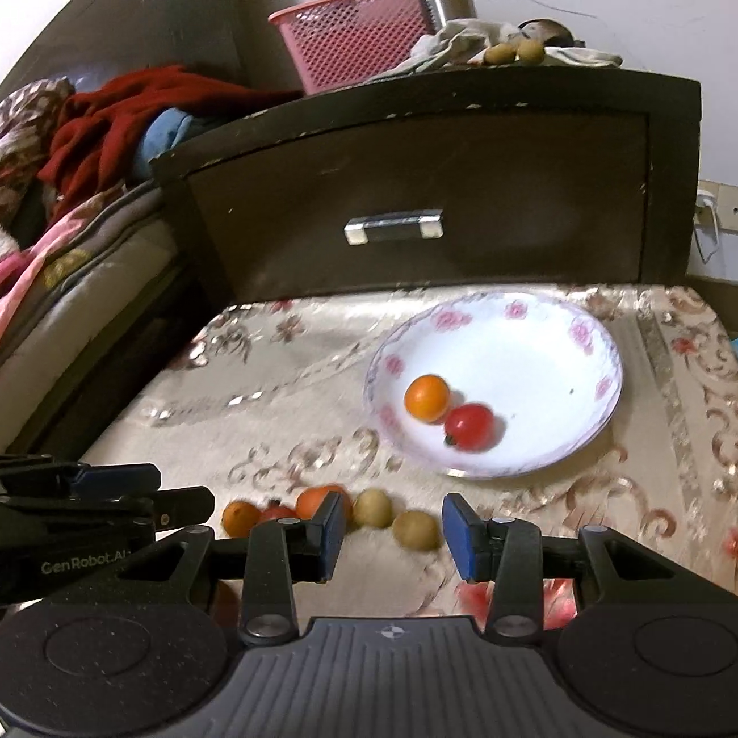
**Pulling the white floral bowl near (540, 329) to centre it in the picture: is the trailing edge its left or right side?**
Right.

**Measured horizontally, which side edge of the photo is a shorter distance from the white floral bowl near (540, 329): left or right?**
Right.

